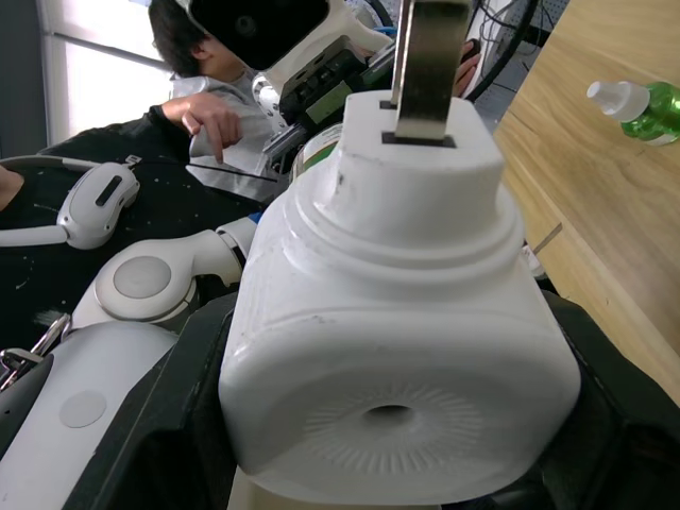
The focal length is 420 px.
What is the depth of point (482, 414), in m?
0.066
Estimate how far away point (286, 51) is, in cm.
17.1
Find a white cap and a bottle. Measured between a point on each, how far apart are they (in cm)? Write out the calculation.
White cap: at (624, 100), depth ≈ 32.5 cm
Bottle: at (645, 111), depth ≈ 32.8 cm
Difference across the image ≈ 2.0 cm
Depth difference = 32.8 - 32.5 = 0.3 cm
Straight-line distance = √(difference across the image² + depth difference²) = √(2.0² + 0.3²) = 2.0 cm
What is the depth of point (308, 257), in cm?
6.1
